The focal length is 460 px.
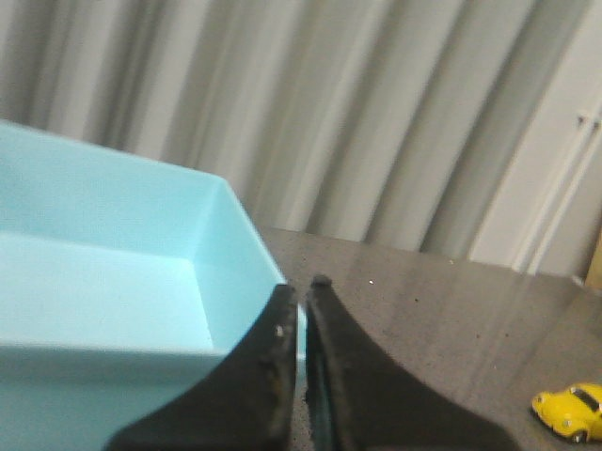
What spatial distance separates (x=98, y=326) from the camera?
1.173ft

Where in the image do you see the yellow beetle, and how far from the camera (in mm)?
(570, 412), 425 mm

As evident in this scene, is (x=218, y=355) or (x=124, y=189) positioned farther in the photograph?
(x=124, y=189)

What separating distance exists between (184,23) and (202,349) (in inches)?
19.40

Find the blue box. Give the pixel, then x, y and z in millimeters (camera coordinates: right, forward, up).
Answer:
(113,273), at (-175, 434, -63)

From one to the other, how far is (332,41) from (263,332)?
67.8 centimetres

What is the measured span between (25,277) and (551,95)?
2.854 feet

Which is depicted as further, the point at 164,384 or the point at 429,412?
the point at 164,384

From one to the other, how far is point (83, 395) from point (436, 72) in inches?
27.57

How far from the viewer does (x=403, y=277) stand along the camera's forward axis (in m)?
0.73

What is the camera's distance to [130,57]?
0.60 meters

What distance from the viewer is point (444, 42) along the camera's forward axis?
0.73m

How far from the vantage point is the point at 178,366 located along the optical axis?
0.21m

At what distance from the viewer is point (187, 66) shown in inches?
23.49

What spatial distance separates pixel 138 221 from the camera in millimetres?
463

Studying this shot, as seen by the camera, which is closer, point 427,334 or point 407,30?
point 427,334

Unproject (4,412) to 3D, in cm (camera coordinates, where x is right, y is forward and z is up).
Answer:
(-12.1, 19.0, -8.4)

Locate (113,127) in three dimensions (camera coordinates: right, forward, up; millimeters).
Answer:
(-251, 622, 106)

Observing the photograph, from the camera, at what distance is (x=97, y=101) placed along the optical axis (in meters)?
0.58
